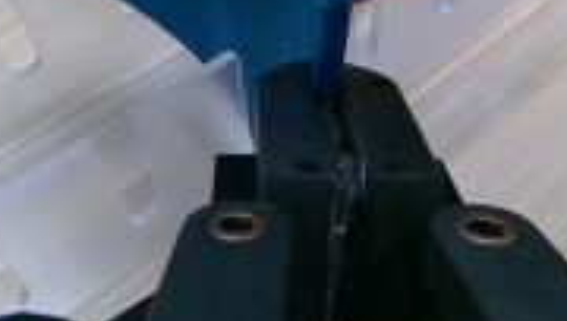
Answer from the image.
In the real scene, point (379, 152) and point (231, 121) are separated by 9.1 centimetres, point to point.
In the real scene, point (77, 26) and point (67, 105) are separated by 3.0 centimetres, point to point.
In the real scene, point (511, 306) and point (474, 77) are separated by 18.7 centimetres, point to point.
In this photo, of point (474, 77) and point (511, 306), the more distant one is point (474, 77).
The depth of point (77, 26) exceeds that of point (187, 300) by 13.9 centimetres.
